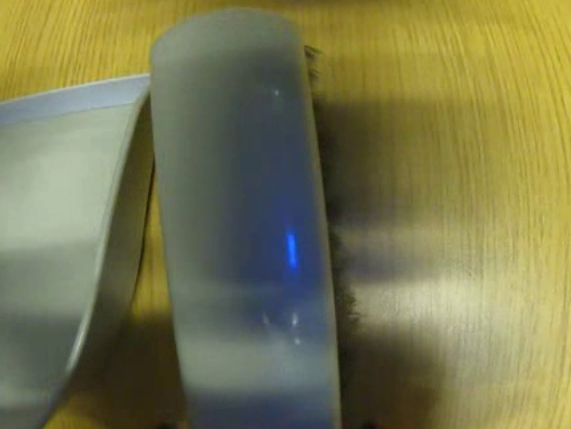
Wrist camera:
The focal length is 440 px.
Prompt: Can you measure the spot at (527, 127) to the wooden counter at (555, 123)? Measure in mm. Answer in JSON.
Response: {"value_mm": 12}

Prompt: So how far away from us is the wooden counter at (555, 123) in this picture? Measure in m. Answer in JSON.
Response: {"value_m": 0.117}

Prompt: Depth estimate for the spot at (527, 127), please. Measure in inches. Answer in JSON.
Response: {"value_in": 4.7}

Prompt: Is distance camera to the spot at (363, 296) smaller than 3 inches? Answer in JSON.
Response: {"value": false}

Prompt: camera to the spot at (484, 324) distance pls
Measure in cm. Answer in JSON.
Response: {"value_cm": 11.7}

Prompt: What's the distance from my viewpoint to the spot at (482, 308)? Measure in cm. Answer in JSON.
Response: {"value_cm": 11.8}

